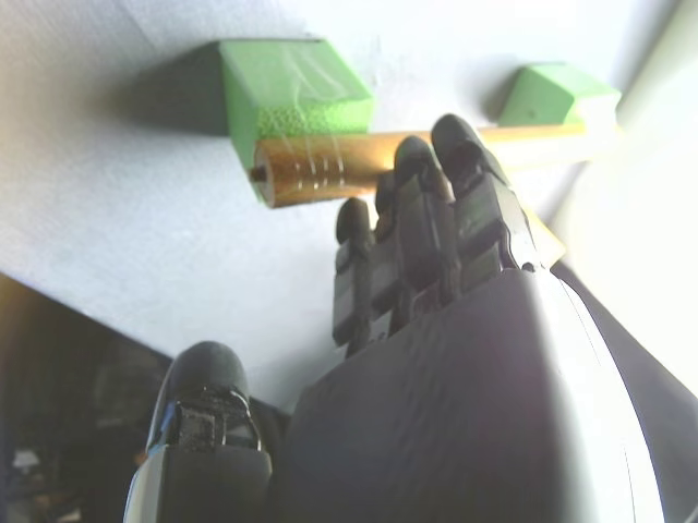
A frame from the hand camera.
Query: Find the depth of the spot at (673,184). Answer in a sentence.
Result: The z-distance from the camera to the spot at (673,184) is 41.9cm.
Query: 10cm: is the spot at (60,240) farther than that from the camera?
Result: yes
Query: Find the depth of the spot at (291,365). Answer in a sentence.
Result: The camera's distance to the spot at (291,365) comes out to 50.4cm.
